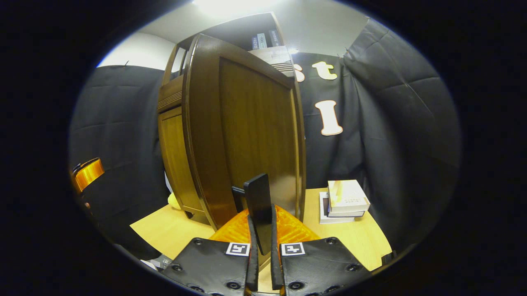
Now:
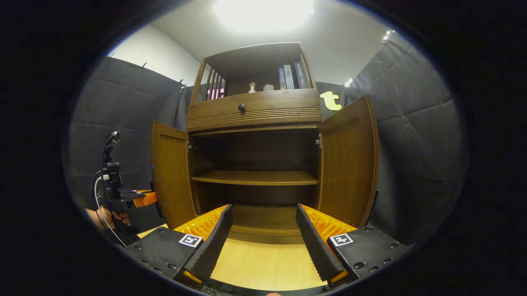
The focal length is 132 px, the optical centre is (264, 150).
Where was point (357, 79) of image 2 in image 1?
[351, 49]
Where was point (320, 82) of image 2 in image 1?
[312, 53]
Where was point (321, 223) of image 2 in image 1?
on the gripper
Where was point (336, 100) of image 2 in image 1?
[330, 70]
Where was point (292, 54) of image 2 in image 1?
[267, 24]
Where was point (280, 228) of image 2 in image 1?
hidden
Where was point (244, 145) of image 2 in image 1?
hidden
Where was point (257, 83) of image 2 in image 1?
hidden
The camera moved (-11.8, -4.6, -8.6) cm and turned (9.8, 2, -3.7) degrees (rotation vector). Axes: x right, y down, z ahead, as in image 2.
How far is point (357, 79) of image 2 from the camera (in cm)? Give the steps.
In image 1: (351, 49)
Lens distortion: too large to triangulate
Estimated depth ≈ 87.4 cm
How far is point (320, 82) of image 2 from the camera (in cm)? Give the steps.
In image 1: (312, 53)
Lens distortion: too large to triangulate
Estimated depth ≈ 125.5 cm
